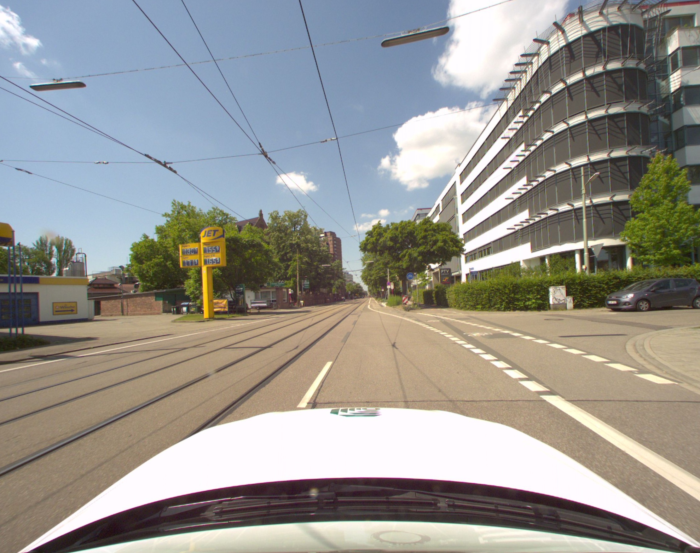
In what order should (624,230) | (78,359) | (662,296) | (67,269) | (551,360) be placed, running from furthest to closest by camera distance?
1. (67,269)
2. (624,230)
3. (662,296)
4. (78,359)
5. (551,360)

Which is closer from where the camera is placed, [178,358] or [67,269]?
[178,358]

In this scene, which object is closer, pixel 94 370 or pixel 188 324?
pixel 94 370

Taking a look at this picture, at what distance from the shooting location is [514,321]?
13.2 metres

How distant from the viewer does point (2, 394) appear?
5.70 m

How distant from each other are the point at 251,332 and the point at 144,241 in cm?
3979

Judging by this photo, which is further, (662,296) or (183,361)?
(662,296)

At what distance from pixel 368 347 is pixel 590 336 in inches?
245

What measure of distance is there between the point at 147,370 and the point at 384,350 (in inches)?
227

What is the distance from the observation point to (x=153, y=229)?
4966 centimetres

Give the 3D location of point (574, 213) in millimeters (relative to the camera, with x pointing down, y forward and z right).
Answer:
(-4683, 23205, 16916)

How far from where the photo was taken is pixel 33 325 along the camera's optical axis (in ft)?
91.8

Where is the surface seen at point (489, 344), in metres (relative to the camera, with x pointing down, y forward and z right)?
(1.85, 8.34, 3.85)

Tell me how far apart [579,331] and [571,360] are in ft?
14.3

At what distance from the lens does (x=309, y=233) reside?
71575 mm

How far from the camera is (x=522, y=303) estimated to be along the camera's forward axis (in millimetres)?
18061

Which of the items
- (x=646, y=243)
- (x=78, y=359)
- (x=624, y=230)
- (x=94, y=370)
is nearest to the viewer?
(x=94, y=370)

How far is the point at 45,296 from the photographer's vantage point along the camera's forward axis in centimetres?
2886

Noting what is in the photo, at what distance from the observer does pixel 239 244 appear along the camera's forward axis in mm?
33300

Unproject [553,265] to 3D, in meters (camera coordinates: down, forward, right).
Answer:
(-0.68, 20.11, 13.36)

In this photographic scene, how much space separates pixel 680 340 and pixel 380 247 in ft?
81.3

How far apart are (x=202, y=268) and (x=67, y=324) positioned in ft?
50.8

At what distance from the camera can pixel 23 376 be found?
7.30 metres
